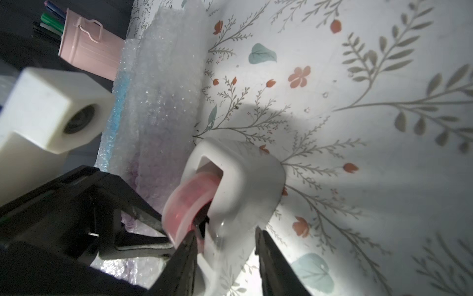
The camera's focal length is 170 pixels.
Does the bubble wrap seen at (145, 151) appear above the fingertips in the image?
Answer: yes
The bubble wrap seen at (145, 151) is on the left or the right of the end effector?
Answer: left
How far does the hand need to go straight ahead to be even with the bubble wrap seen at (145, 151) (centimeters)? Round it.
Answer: 7 cm
